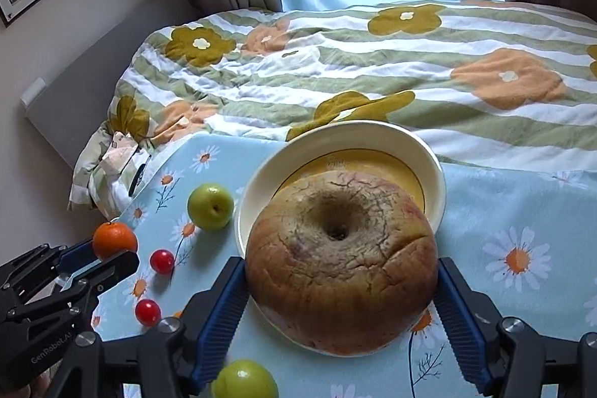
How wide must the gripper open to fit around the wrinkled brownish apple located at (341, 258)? 0.064 m
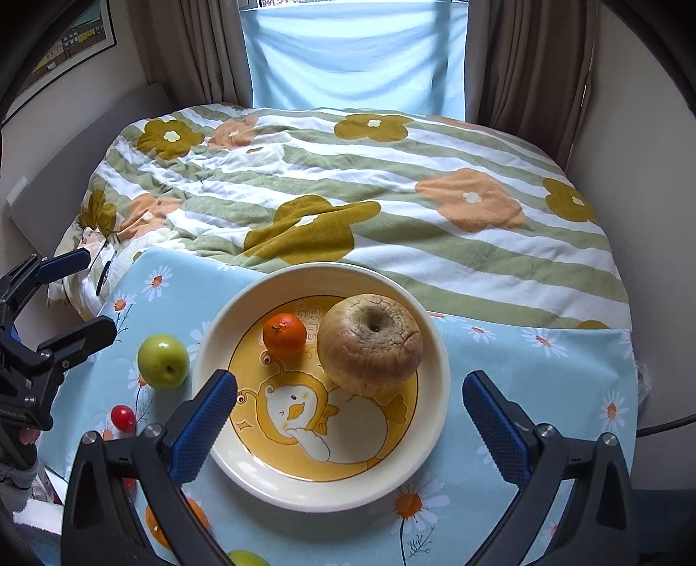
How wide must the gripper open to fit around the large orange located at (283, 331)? 0.036 m
